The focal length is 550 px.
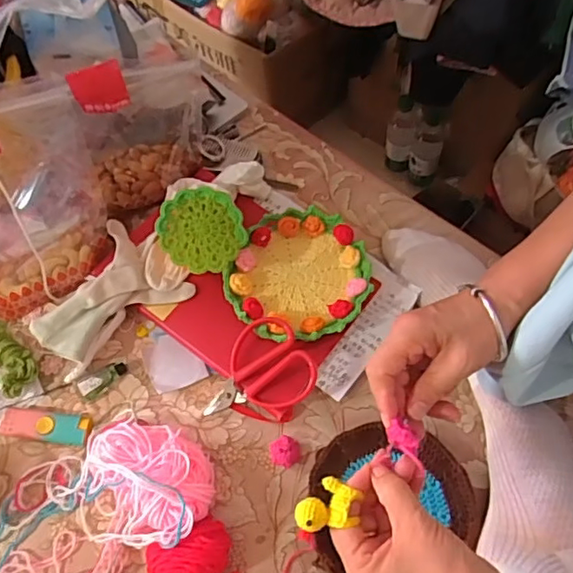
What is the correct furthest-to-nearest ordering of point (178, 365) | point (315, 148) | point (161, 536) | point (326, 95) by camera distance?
point (326, 95)
point (315, 148)
point (178, 365)
point (161, 536)

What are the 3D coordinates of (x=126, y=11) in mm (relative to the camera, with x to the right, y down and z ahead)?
(-231, -397, 798)

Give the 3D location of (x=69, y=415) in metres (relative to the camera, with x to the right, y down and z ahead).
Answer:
(-0.202, 0.120, 0.517)

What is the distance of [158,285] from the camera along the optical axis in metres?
0.56

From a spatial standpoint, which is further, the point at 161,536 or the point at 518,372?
the point at 161,536

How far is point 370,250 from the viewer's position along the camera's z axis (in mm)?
625

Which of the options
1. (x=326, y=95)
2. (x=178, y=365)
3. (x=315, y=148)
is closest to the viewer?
(x=178, y=365)

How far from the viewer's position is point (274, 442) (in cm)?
50.2

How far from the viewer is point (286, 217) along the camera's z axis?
0.59 meters

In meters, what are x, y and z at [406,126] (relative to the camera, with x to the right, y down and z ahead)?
(0.266, -0.354, 1.213)

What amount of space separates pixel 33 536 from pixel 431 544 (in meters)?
0.34

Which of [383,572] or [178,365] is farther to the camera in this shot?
[178,365]

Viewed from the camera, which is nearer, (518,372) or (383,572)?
(383,572)

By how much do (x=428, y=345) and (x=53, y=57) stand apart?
488 mm

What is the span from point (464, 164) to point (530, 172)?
25.9 centimetres

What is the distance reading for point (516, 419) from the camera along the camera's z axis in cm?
47.5

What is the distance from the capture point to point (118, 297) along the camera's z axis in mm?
547

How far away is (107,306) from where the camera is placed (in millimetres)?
545

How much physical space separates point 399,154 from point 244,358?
0.86m

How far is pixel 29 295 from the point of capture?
21.93 inches

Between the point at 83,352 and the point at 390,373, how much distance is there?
1.004 ft

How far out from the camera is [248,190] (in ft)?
2.04

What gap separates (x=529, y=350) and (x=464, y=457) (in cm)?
18.1
